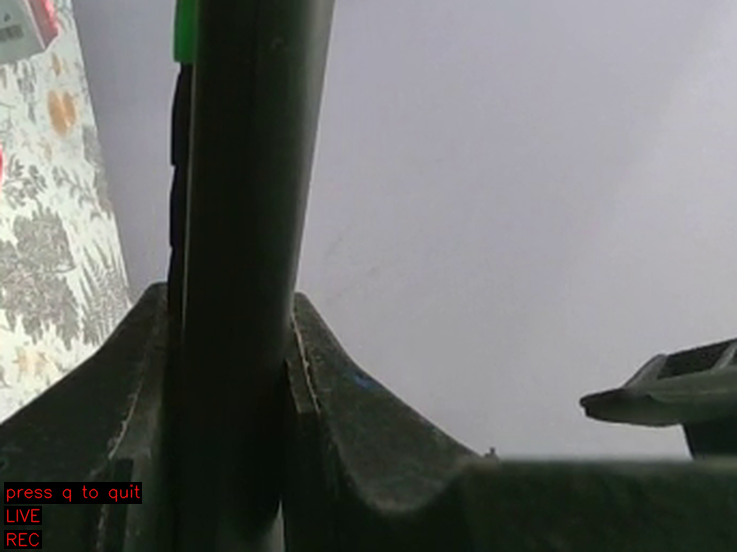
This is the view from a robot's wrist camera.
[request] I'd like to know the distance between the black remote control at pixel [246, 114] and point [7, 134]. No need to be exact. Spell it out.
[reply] fifty-two centimetres
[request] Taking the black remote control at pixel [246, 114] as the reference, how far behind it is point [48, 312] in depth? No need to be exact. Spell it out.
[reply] forty-seven centimetres
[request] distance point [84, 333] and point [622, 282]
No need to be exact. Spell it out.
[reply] forty-nine centimetres
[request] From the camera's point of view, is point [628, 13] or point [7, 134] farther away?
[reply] point [628, 13]
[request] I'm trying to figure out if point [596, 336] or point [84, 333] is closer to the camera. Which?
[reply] point [84, 333]
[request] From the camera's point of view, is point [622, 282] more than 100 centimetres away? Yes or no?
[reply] no
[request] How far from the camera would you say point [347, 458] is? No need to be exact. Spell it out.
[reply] eight centimetres
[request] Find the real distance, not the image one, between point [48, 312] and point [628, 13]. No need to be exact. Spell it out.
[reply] sixty centimetres
